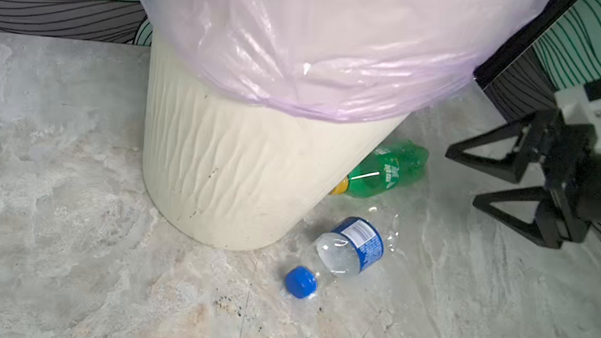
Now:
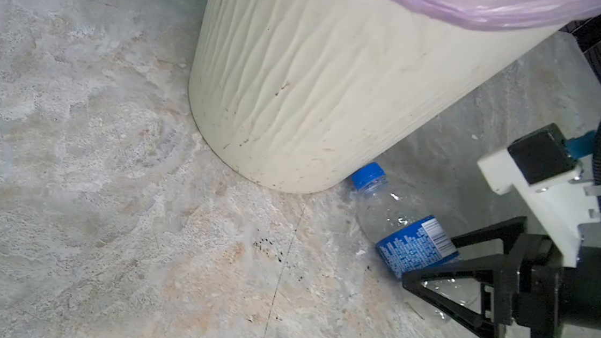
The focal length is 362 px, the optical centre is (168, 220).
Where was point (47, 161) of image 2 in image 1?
[18, 254]
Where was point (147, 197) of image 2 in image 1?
[113, 273]
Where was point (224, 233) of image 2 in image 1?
[185, 296]
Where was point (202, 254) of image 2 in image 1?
[167, 319]
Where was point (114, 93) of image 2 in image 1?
[75, 182]
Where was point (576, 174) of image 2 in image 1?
moved
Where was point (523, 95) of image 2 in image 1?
[437, 132]
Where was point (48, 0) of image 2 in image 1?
[11, 107]
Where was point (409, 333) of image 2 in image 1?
out of view
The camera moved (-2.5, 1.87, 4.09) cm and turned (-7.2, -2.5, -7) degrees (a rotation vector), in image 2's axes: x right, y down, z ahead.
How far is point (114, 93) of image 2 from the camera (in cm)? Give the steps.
Same point in image 1: (75, 182)
Lens distortion: small, but non-square pixels can throw off triangulation
Depth by eye ~ 39.2 cm
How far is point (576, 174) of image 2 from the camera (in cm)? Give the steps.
Same point in image 1: it moved, so can't triangulate
Depth by eye ~ 24.9 cm
